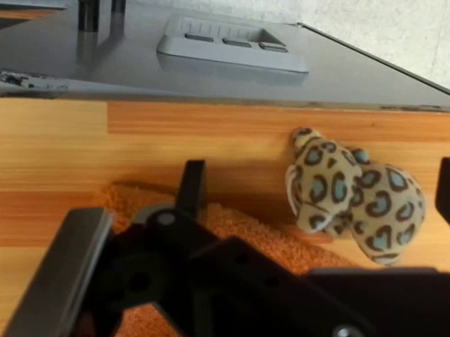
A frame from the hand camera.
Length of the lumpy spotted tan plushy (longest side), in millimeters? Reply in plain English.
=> Lengthwise, the lumpy spotted tan plushy comes in at around 63 mm.
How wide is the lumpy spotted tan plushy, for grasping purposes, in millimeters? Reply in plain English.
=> The physical width of the lumpy spotted tan plushy comes out to 43 mm.
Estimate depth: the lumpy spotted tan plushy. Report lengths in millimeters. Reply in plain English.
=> Along the camera's viewing axis, the lumpy spotted tan plushy is 187 mm out.
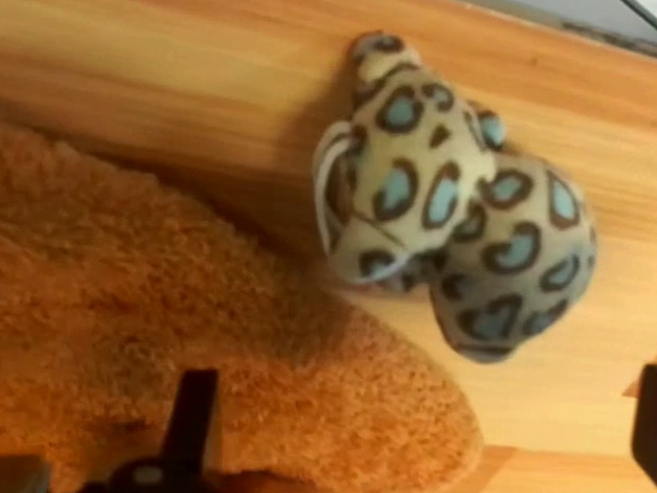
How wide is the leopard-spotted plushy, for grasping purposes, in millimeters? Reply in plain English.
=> The physical width of the leopard-spotted plushy comes out to 62 mm.
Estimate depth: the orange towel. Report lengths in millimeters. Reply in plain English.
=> Along the camera's viewing axis, the orange towel is 164 mm out.
